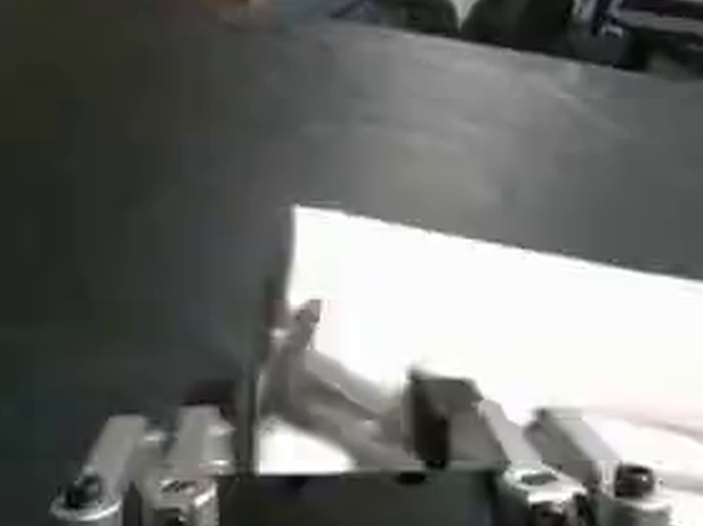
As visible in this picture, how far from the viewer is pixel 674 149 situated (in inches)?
14.67

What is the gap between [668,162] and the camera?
36.0cm

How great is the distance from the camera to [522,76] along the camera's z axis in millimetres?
411

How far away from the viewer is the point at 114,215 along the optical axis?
0.264 meters
